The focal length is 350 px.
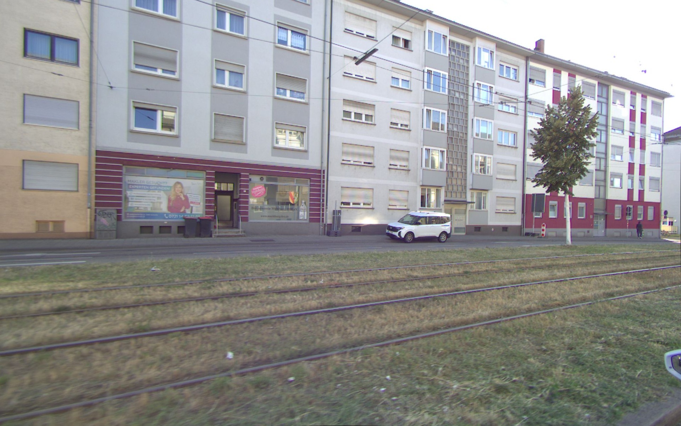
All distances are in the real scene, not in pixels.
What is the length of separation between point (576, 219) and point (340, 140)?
1050 inches

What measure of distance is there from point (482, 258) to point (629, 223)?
38.5 metres

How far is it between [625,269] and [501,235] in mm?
17637

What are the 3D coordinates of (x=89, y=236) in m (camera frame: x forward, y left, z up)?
(16.36, 11.88, -0.94)

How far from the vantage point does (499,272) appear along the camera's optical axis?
9107mm

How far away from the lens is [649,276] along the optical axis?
9.13 meters

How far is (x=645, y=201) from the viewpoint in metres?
40.0

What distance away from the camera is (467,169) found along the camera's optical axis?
92.0ft

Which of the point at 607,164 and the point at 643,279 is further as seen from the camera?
the point at 607,164

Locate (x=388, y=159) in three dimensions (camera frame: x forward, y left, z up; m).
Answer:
(24.68, -3.23, 3.77)

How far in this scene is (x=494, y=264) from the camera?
34.6ft

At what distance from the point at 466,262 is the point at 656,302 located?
5.00m

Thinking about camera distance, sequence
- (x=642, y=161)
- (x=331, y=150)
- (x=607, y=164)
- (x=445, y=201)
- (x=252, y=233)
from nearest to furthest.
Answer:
(x=252, y=233)
(x=331, y=150)
(x=445, y=201)
(x=607, y=164)
(x=642, y=161)

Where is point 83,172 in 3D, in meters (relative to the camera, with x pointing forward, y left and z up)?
(16.28, 12.08, 1.92)

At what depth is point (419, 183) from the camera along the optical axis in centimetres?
2592

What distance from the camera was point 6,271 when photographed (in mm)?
8196

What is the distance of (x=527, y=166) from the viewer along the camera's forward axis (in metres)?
31.6

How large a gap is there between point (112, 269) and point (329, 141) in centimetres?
1585

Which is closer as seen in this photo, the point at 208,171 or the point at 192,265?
the point at 192,265

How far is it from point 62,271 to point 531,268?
39.6 feet

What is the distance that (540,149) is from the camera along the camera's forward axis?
18362 millimetres

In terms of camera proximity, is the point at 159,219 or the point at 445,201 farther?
the point at 445,201

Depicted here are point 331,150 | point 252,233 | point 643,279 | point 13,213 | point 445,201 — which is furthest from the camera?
point 445,201
